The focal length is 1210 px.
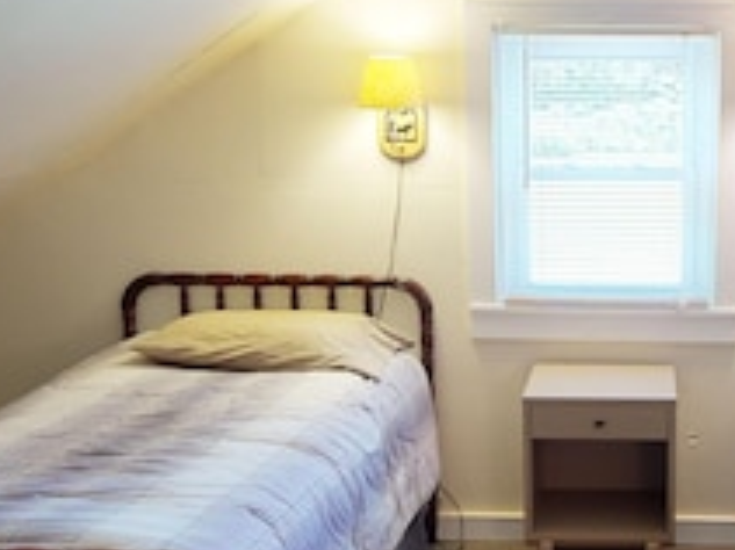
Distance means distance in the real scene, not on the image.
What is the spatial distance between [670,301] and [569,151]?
2.01 ft

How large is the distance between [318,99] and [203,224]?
58cm

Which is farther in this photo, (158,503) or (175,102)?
(175,102)

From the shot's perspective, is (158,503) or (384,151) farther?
(384,151)

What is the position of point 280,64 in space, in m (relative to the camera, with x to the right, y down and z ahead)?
(-0.26, -0.69, 4.13)

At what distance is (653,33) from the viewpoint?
3.85 m

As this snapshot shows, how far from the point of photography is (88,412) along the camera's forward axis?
131 inches

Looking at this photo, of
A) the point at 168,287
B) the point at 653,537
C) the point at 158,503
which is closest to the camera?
the point at 158,503

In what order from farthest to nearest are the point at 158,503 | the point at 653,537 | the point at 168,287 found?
the point at 168,287 > the point at 653,537 > the point at 158,503

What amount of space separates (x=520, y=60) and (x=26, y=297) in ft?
6.11

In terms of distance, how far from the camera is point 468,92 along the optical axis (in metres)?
3.98

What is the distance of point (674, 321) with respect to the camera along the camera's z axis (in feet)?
12.8

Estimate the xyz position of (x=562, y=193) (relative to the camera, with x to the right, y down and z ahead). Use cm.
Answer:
(66, -28, 405)

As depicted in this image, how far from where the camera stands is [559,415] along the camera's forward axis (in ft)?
11.9

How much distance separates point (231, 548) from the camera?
94.0 inches

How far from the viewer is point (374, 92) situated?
12.7ft

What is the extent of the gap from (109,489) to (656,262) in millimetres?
2069

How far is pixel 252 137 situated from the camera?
13.7 ft

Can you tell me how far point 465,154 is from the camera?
4011 mm

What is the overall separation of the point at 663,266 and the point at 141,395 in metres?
1.72

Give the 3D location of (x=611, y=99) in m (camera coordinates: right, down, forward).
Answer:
(0.82, -0.59, 3.99)

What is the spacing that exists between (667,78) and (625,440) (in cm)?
121
